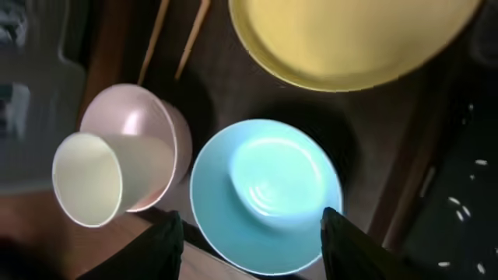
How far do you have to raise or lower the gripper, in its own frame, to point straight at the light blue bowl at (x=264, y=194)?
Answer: down: 0.074 m
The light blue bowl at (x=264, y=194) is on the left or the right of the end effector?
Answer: right
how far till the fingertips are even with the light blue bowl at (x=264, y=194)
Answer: approximately 0.122 m
